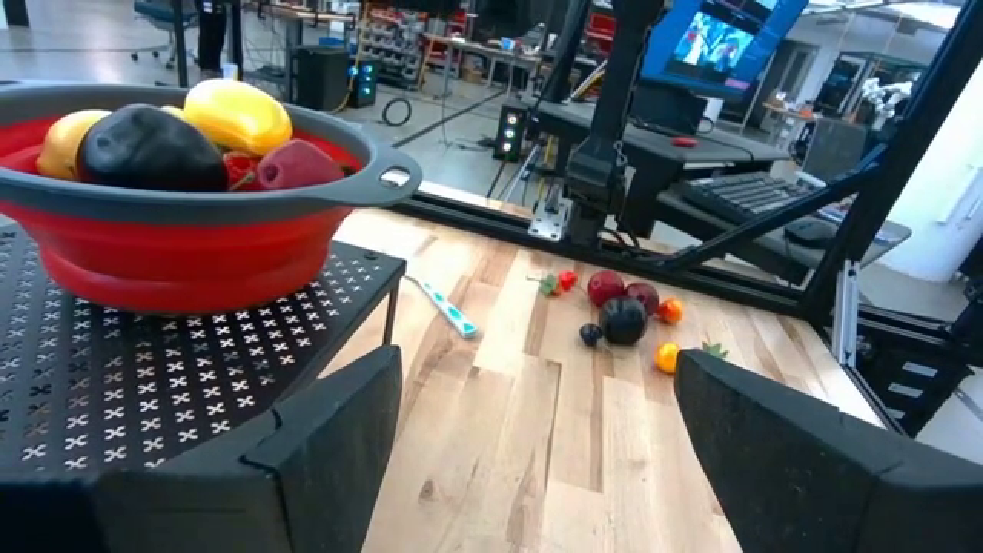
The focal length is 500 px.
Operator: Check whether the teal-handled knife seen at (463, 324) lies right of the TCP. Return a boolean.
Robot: False
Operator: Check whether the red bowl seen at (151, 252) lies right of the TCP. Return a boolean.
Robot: False
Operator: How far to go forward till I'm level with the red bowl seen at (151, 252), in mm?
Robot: 90
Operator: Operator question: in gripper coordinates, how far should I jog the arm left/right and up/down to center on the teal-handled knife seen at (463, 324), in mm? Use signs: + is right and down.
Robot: -44, 156
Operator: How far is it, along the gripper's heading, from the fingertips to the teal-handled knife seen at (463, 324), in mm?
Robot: 358
